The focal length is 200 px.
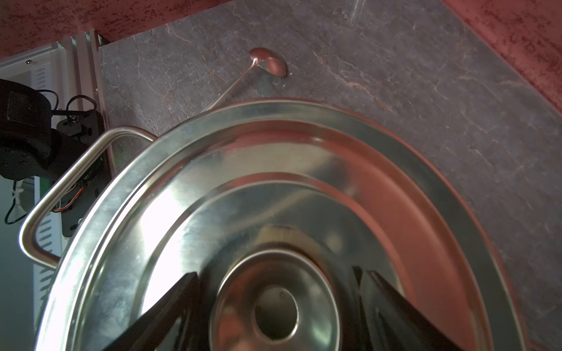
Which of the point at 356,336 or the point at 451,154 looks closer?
the point at 356,336

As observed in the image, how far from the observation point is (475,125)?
324 mm

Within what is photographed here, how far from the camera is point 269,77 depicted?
1.218 ft

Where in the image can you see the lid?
(304, 152)

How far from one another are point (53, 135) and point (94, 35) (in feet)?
1.006

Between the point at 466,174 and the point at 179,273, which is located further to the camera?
the point at 466,174

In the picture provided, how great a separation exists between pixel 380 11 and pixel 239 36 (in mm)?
301

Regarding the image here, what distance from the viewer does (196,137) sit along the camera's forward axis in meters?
0.143

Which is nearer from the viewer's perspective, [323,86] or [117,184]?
[117,184]

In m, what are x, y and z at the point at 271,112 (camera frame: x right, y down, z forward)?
(-0.004, -0.042, 0.149)

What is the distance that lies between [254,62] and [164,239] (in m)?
0.310

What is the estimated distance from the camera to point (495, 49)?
0.373m

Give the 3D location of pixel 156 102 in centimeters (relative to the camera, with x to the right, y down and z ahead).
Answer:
(-22.2, -11.8, 36.1)

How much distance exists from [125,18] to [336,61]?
47.2 cm

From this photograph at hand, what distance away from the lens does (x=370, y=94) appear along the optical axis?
351 mm

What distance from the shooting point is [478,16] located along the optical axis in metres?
0.399

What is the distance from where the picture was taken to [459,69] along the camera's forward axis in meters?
0.361

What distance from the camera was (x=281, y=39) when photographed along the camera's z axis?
40.0cm
